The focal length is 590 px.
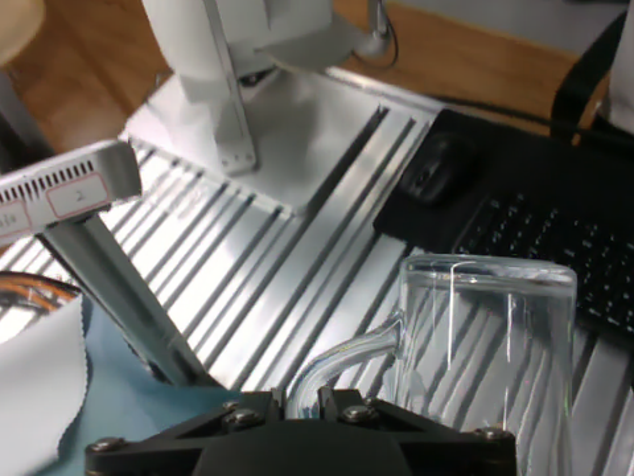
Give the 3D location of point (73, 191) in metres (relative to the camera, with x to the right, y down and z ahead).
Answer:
(-0.098, -0.019, 0.240)

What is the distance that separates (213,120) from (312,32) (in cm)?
18.0

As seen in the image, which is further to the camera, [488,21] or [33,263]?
[488,21]

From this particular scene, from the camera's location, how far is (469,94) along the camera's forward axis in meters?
2.083

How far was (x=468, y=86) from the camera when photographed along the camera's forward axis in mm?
2104

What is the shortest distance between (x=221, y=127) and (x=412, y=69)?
159.5cm

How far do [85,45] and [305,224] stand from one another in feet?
7.076

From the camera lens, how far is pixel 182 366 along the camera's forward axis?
52.3cm

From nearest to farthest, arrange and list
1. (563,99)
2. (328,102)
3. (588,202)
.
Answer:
1. (588,202)
2. (328,102)
3. (563,99)

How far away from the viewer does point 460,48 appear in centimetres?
221.7

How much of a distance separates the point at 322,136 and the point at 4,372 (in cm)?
44.1

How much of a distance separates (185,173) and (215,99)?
116mm

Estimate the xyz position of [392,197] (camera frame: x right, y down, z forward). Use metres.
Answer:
(0.089, -0.047, 0.696)

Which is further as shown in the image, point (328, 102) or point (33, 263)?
point (328, 102)

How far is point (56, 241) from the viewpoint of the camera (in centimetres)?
33.7

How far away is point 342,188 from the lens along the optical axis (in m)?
0.719

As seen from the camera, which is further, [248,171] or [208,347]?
[248,171]

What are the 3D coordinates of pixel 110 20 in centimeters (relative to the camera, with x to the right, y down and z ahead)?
(-88.6, -93.1, 255.4)

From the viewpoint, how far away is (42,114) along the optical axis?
224.8cm

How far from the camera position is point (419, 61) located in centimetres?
220.3

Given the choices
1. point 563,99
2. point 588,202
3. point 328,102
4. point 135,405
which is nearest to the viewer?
point 135,405

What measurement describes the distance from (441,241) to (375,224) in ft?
0.249

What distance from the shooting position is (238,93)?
67.7 centimetres
